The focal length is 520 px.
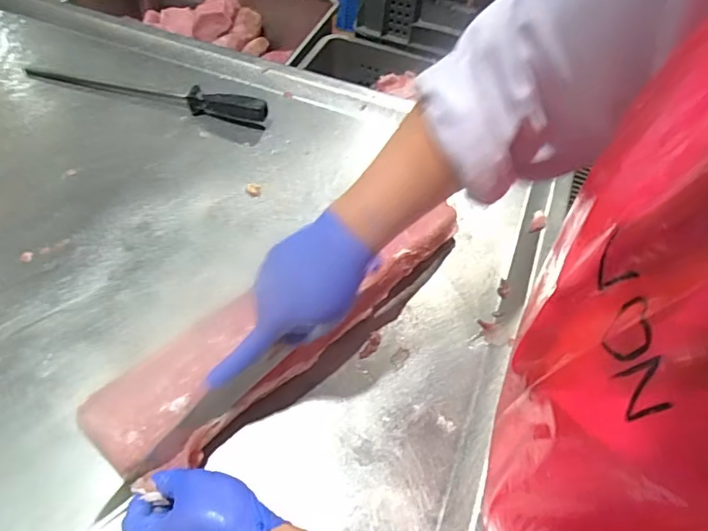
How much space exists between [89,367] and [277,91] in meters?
0.507

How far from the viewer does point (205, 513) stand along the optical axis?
0.394m

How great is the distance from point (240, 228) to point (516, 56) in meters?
0.416

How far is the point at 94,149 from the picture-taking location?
2.400ft

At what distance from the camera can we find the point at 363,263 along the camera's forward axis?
1.390 ft

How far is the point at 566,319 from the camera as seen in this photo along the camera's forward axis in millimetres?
296

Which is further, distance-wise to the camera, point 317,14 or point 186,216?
point 317,14

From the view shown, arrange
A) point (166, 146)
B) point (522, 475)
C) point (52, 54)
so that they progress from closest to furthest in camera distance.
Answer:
point (522, 475) → point (166, 146) → point (52, 54)

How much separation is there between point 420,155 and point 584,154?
14.0 cm

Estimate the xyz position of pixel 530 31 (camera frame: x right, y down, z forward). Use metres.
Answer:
(0.120, -0.159, 0.353)

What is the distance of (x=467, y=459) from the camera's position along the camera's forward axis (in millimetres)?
495

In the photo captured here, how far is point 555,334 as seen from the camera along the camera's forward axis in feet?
1.004

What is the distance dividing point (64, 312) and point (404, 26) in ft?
2.915

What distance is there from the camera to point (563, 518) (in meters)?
0.261

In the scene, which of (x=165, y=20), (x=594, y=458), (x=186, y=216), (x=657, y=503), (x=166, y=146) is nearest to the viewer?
(x=657, y=503)

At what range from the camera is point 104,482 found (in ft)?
1.536

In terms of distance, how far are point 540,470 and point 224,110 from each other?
25.86 inches

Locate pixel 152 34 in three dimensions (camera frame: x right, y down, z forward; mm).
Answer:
(-340, -388, 874)

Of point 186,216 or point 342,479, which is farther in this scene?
point 186,216

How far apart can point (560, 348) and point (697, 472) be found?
10.4 cm

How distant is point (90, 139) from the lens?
2.442 feet

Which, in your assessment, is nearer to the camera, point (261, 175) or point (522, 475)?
point (522, 475)

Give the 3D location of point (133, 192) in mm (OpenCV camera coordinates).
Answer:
(-292, -97, 688)
